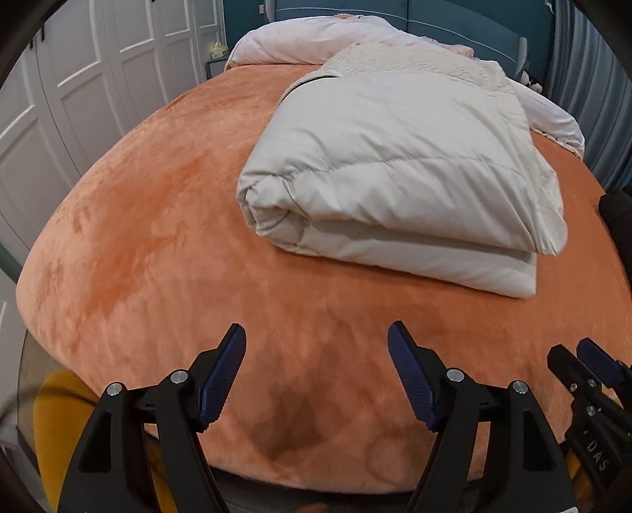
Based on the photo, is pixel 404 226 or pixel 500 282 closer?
pixel 404 226

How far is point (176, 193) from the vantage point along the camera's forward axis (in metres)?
0.235

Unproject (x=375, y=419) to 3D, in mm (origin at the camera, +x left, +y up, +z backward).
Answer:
(-34, -93, -123)

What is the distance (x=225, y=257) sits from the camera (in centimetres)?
18.8

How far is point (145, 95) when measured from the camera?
0.832 meters

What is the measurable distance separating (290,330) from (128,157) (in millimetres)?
411

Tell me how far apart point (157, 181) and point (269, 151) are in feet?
0.704

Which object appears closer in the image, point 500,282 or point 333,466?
point 333,466

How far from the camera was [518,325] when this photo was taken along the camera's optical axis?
157 mm

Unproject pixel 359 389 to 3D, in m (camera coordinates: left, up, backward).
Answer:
(-0.025, -0.076, -0.135)

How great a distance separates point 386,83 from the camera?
0.137 meters

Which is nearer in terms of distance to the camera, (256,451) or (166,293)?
(256,451)

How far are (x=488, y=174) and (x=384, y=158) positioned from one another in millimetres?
62

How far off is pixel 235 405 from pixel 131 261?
0.164 metres

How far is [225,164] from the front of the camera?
267 mm

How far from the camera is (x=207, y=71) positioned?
1.241 m

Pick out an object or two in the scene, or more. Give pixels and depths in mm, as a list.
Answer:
- folded coat (395, 169): 117 mm
- bed (138, 237): 198 mm

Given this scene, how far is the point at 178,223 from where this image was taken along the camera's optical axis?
21.0cm
